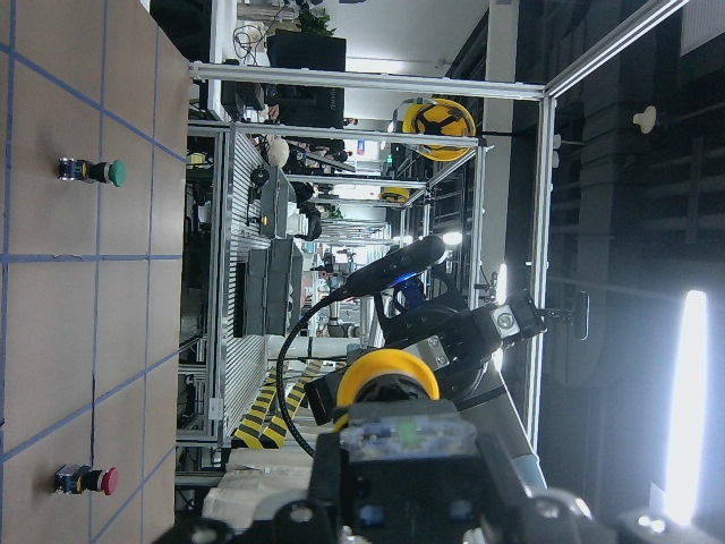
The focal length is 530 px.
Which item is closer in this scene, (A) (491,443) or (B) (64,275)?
(A) (491,443)

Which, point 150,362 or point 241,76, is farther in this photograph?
point 241,76

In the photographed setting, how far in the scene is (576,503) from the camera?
112mm

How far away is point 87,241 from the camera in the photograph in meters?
0.824

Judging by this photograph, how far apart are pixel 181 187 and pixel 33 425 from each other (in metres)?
0.733

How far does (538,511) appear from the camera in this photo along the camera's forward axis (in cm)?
10.9

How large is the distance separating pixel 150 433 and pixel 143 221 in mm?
471

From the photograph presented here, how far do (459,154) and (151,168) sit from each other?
51.54 inches

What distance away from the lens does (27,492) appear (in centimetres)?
68.8

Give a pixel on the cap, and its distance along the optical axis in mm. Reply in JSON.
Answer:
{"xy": [385, 377], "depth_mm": 186}

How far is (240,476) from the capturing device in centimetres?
209.5

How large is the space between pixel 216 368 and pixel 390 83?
3.713 feet

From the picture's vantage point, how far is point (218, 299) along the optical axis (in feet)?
6.021

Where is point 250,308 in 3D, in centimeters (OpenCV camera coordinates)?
(-45.4, 13.7, 207.9)

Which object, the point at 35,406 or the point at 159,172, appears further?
the point at 159,172

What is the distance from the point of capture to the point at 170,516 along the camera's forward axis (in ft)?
4.408

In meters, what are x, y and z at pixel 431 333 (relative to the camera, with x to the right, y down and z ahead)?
(0.042, 0.038, 0.334)

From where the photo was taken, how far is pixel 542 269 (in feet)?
4.545
